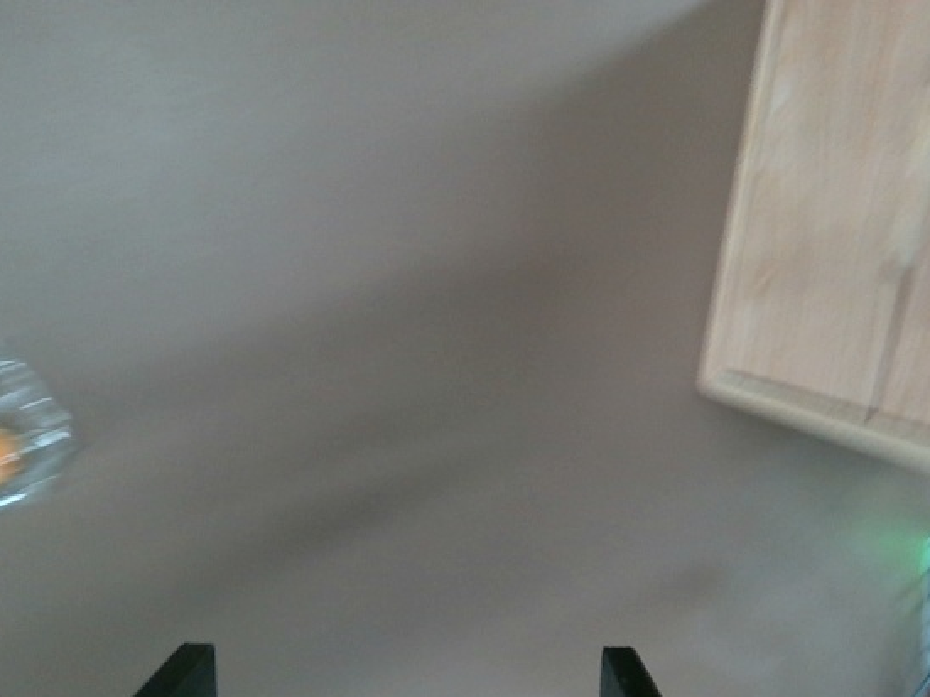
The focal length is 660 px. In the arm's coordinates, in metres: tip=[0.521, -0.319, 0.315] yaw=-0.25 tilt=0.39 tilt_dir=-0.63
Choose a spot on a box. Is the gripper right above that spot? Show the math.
Box: pixel (853, 220)
Going straight down, the gripper lands at: (267, 362)
Gap right in the picture ≈ 0.380 m
Gap up in the picture ≈ 0.089 m
Picture right, in the arm's axes = (cos(yaw), sin(yaw)) = (cos(-0.25), sin(-0.25)) = (0.969, -0.247)
Picture up, in the arm's axes = (-sin(yaw), cos(yaw)) = (0.247, 0.969)
Move = gap right × picture right + gap up × picture up = 0.380 × (0.969, -0.247) + 0.089 × (0.247, 0.969) = (0.390, -0.008) m
New position = tip + move = (0.521, -0.319) + (0.390, -0.008) = (0.911, -0.327) m
Distance to move = √(0.390² + (-0.008)²) = 0.390 m
Lined up (within 0.02 m)? 0.390 ≥ 0.02, so no
